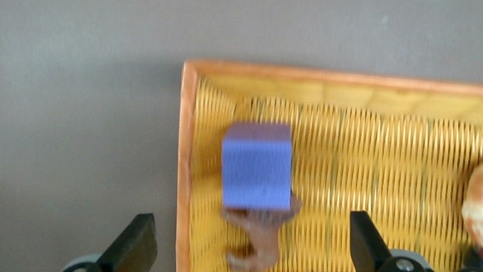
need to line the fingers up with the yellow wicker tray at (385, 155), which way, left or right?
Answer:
Right
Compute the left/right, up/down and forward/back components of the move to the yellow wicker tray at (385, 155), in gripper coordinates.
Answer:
12.5 cm to the right, then 2.1 cm down, then 17.2 cm forward
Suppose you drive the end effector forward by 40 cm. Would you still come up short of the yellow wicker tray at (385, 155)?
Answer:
No
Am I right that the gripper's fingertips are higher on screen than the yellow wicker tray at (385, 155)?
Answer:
No
